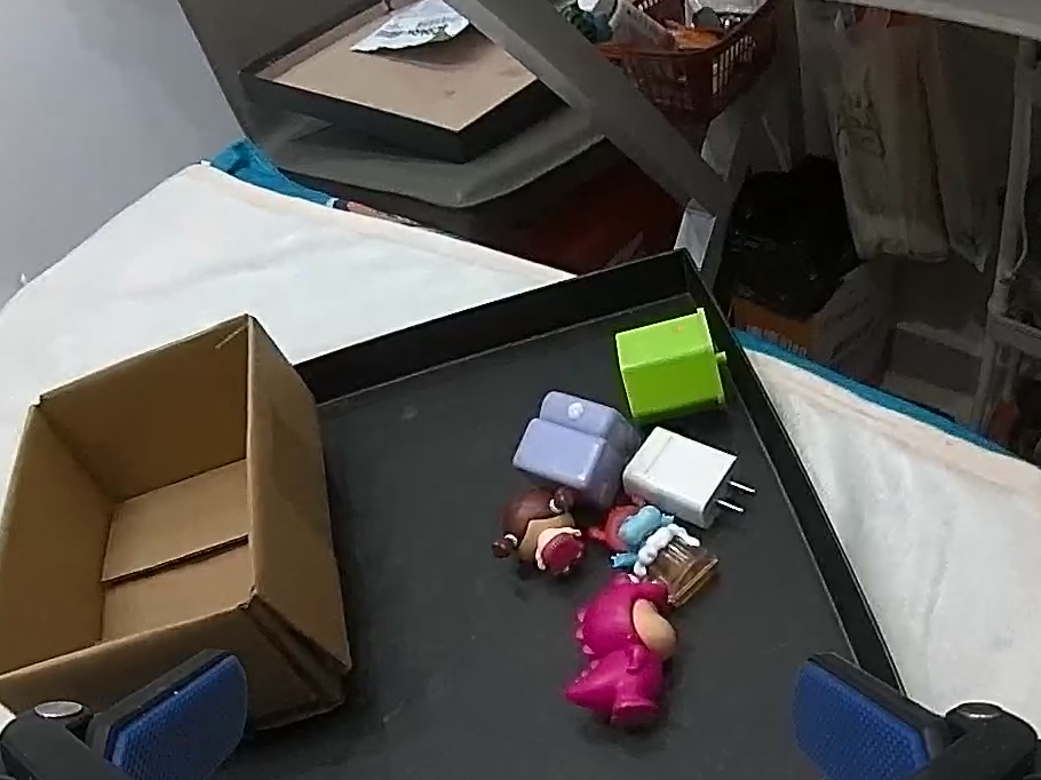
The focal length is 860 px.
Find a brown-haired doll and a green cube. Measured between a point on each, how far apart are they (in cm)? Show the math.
Brown-haired doll: at (542, 535), depth ≈ 38.7 cm
Green cube: at (672, 364), depth ≈ 40.6 cm
Offset in the image plane ≈ 10.2 cm
Depth offset = 40.6 - 38.7 = 1.9 cm
Straight-line distance = √(offset in the image plane² + depth offset²) = √(10.2² + 1.9²) = 10.4 cm
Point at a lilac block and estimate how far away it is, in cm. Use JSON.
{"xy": [571, 447], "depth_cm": 39.5}
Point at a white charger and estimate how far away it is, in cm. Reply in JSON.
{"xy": [683, 478], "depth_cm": 39.1}
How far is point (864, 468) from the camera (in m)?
0.384
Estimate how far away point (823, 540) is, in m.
0.351
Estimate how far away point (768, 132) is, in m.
0.869
